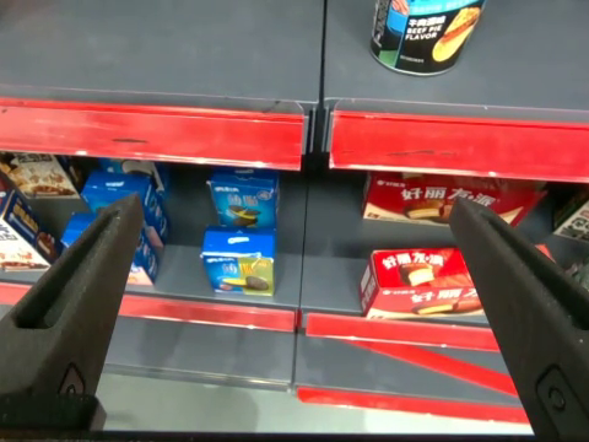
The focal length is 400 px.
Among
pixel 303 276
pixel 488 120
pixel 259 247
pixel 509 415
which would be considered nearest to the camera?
pixel 488 120

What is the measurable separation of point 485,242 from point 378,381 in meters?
0.971

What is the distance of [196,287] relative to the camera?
67.0 centimetres

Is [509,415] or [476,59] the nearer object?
[476,59]

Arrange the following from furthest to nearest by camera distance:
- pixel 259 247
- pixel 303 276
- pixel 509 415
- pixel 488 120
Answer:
pixel 509 415 > pixel 303 276 > pixel 259 247 > pixel 488 120

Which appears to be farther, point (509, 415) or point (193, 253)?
point (509, 415)

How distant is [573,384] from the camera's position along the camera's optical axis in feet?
0.251

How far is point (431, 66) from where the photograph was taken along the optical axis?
285 mm

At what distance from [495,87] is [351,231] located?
461mm

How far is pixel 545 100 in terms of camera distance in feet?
0.916

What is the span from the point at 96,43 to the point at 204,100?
0.384 feet

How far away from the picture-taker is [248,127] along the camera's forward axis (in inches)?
11.06

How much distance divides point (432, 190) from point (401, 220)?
3.68 inches

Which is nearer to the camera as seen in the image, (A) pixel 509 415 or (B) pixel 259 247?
(B) pixel 259 247

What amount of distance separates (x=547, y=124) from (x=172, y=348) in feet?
3.138

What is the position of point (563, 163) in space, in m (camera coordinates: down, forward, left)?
(-0.040, 0.287, -0.186)

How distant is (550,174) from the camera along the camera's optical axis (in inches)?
11.43

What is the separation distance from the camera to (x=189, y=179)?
787mm

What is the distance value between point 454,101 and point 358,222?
47.2cm

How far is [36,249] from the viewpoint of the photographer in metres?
0.603

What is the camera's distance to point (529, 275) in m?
0.094

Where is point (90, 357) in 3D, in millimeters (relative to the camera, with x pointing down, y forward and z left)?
(30, 85, 45)

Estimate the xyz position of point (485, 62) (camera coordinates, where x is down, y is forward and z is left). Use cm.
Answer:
(-11.7, 30.1, -14.0)
